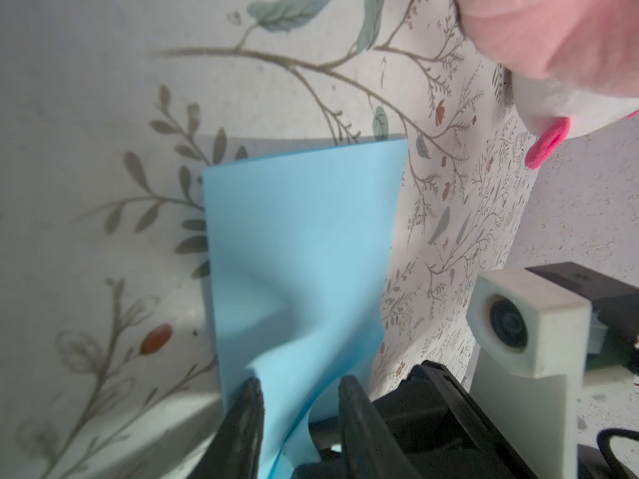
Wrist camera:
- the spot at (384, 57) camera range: 96 millimetres
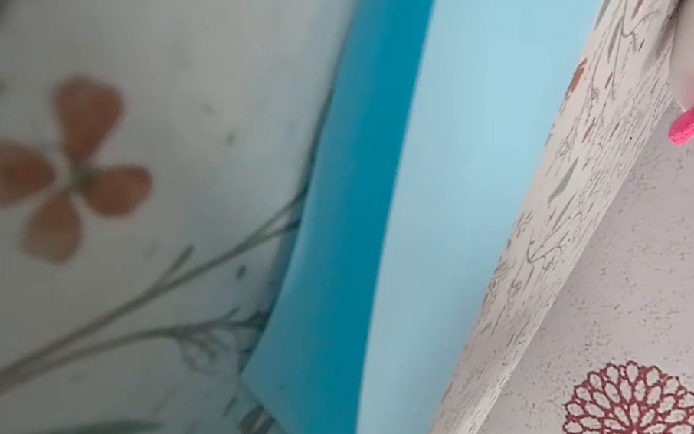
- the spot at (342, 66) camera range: 63 millimetres
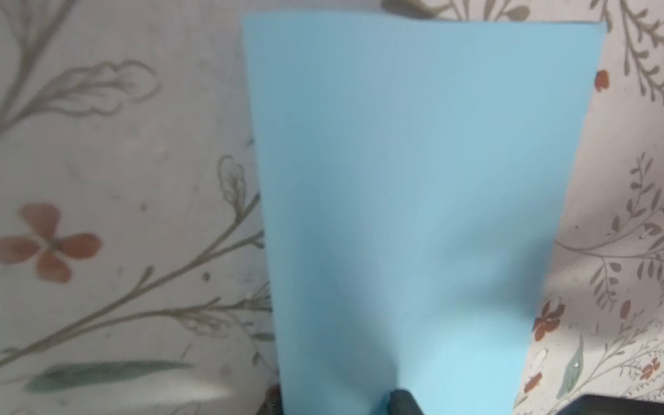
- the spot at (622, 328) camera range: 152 millimetres
